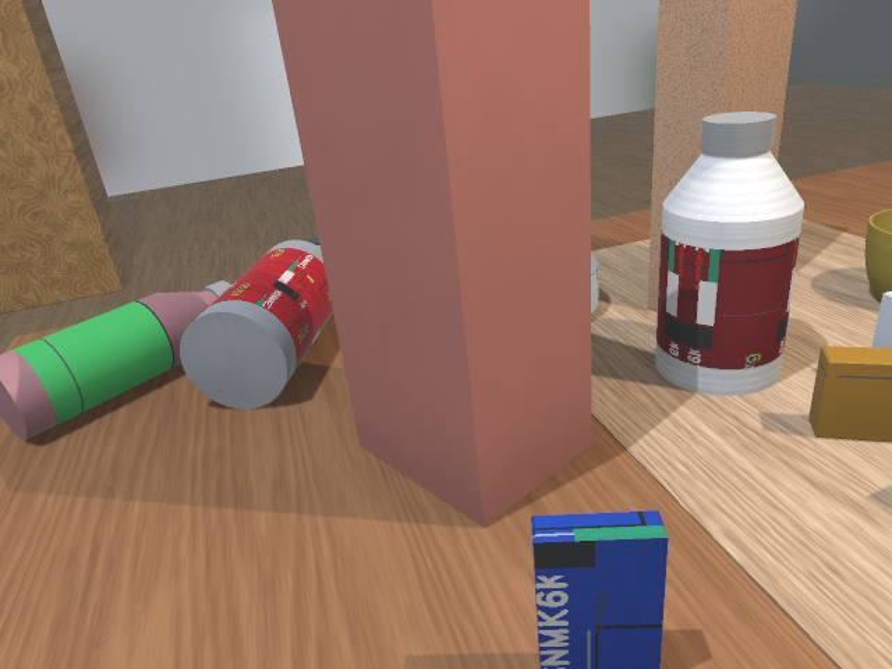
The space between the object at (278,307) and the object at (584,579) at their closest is 0.194m.
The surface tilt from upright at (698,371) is 1°.
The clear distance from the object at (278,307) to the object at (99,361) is 0.006m.
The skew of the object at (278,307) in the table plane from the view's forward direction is 10°.
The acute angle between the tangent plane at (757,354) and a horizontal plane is 90°.
